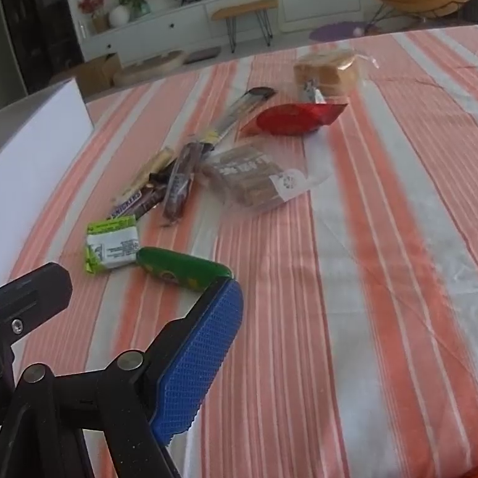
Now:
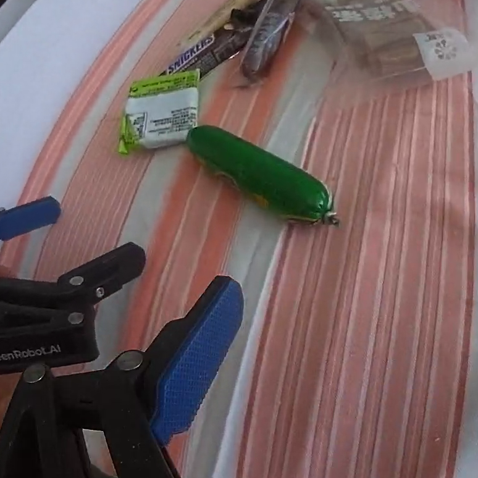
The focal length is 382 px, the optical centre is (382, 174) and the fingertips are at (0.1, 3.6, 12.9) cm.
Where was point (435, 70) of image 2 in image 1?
[285, 195]
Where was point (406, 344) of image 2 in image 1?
[291, 345]
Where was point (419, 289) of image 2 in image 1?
[293, 314]
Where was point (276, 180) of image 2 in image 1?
[200, 269]
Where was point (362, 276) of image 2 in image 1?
[259, 314]
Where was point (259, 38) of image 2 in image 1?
[173, 191]
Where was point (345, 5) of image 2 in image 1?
[226, 164]
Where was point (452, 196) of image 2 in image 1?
[304, 264]
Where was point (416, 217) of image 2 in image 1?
[285, 278]
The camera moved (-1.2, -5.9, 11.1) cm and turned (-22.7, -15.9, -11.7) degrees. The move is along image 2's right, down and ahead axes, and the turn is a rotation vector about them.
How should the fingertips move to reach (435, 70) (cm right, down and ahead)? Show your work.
Match in image 1: (285, 195)
Lens distortion: too large to triangulate
Depth ≈ 20.1 cm
Right of the camera ≈ 2.9 cm
Down from the camera ≈ -5.6 cm
Offset = (right, down, depth) - fingertips = (2.9, -5.6, 20.1) - (0.1, 3.6, 12.9) = (2.8, -9.2, 7.2) cm
Would the fingertips close on that exact spot? no
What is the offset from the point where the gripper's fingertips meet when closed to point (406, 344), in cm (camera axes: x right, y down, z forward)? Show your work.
Match in image 1: (291, 345)
Lens distortion: large, but it mostly cancels out here
Without the rotation = (291, 345) rotated by (22.7, 15.9, 11.7) degrees = (388, 172)
Disparity in y = 172 - 344 = -172 px
Pixels from centre = 172 - 174 = -2 px
Depth = (focal length × move down - pixels from centre × move ahead) / disparity = (382 × (-5.9) - (-2) × 11.1) / (-172) = (-2253.8 - (-22.2)) / (-172) = -2231.6 / (-172) = 13.0 cm
Right of the camera ≈ 0.9 cm
Down from the camera ≈ 6.2 cm
Offset = (right, down, depth) - fingertips = (0.9, 6.2, 13.0) - (0.1, 3.6, 12.9) = (0.8, 2.6, 0.1) cm
Would the fingertips close on that exact spot? no
